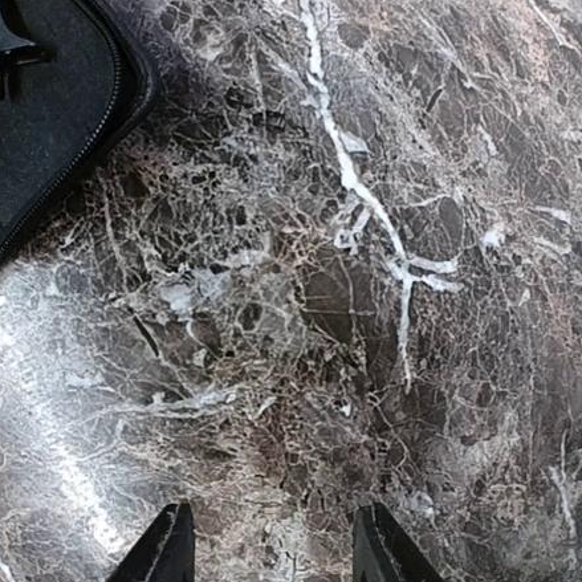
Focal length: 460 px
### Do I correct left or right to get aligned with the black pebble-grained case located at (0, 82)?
left

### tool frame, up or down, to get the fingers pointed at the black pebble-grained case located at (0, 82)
up

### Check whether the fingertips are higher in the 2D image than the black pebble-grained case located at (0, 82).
no

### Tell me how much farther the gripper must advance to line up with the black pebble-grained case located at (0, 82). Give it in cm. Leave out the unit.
9.9

